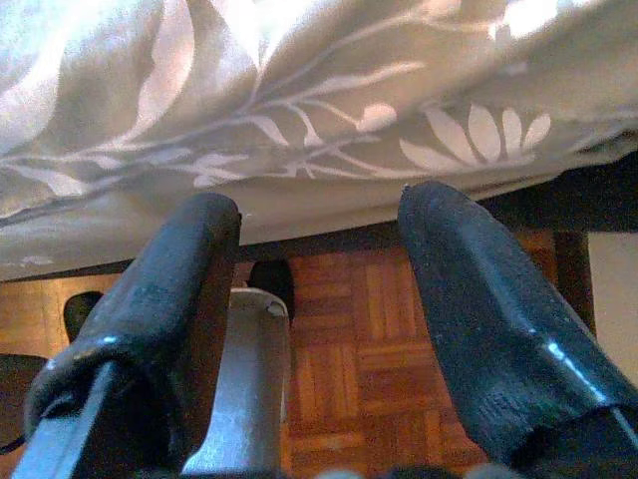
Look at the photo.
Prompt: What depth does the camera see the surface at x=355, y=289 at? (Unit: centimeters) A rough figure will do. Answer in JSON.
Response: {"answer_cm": 67}

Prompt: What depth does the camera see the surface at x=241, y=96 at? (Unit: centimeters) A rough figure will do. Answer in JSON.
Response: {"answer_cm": 13}

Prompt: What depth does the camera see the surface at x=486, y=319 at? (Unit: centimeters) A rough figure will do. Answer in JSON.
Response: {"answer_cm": 6}

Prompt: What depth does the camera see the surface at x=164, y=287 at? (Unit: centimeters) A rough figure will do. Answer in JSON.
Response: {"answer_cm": 6}

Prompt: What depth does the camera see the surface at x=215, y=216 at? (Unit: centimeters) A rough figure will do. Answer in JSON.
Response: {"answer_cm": 8}

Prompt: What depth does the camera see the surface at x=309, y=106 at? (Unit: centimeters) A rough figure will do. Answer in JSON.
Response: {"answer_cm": 14}

